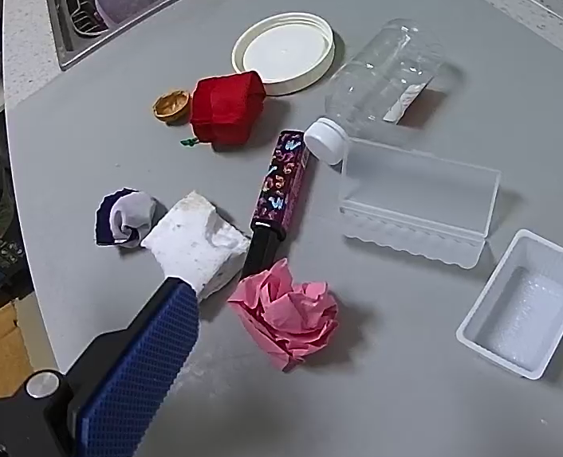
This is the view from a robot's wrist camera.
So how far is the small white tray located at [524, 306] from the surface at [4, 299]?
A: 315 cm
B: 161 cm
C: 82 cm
B

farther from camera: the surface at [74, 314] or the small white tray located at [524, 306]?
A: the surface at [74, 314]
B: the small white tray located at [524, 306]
A

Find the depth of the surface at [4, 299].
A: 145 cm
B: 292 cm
A

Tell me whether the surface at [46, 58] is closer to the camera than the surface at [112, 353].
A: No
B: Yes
A

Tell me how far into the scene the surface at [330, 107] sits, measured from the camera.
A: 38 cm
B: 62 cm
A

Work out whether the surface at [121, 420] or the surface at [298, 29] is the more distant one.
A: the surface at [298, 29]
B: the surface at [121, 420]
A

